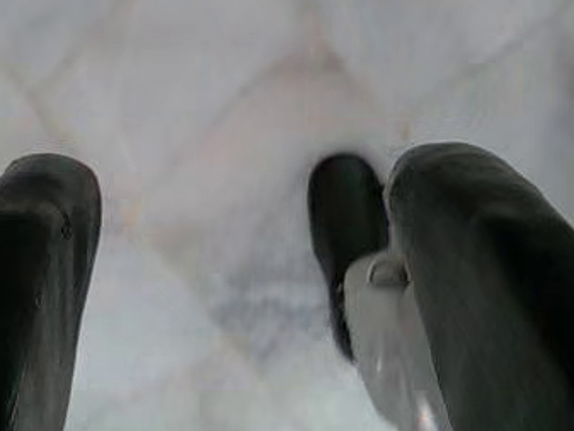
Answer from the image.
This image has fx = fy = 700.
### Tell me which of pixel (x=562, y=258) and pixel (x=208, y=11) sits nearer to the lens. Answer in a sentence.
Pixel (x=562, y=258) is nearer the lens.

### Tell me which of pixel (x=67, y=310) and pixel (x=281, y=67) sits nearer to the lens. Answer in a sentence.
Pixel (x=67, y=310) is nearer the lens.

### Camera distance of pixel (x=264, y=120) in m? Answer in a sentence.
It's about 0.643 m away.

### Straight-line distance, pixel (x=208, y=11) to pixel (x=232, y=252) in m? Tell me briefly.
Looks like 0.227 m.

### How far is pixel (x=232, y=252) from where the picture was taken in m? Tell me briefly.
0.655 m.

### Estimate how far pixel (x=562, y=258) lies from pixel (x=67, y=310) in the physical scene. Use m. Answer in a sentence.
I get 0.054 m.

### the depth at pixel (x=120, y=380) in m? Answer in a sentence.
It's roughly 0.668 m from the lens.

